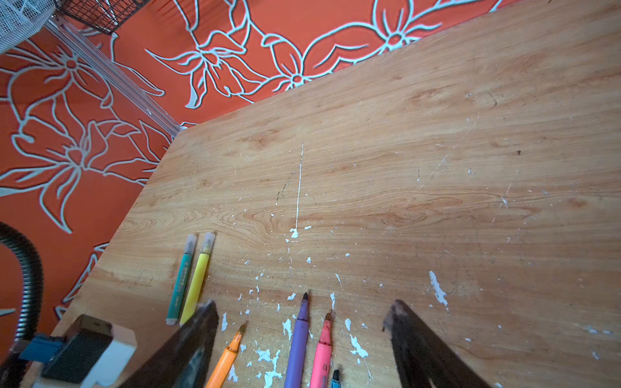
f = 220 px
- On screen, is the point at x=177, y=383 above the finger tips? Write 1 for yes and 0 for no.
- 0
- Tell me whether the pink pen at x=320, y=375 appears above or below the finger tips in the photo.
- below
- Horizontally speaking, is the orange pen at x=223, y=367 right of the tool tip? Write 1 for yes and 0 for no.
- 0
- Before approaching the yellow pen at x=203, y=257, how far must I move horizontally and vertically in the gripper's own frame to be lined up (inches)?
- left 6 in, down 7 in
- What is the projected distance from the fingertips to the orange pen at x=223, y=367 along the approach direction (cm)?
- about 7 cm
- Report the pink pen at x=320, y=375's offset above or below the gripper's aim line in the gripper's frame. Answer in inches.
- down 6 in
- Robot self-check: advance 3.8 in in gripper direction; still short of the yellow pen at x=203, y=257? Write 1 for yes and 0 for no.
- 1
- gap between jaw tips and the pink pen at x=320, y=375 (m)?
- about 0.15 m
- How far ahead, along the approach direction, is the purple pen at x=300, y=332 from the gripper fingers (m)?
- about 0.08 m
